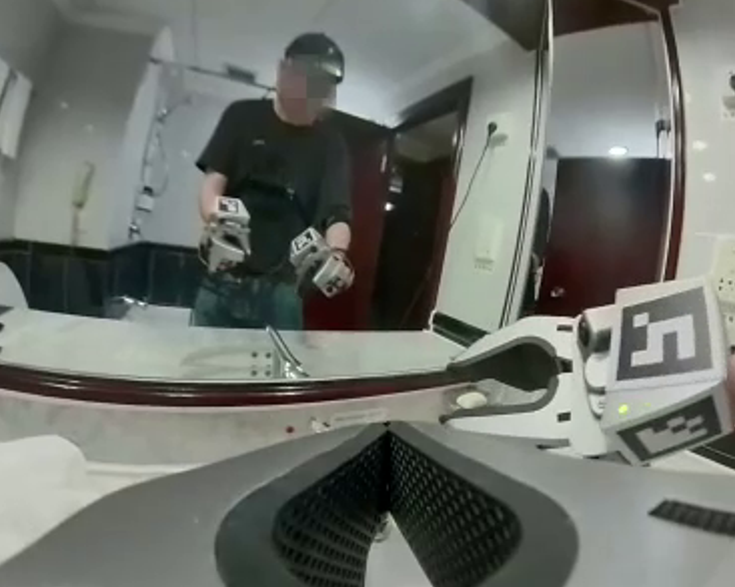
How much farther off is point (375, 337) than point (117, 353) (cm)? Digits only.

51.8

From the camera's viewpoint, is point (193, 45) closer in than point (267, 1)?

no

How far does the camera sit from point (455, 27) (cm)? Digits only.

103.6

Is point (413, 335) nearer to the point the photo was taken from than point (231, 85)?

yes

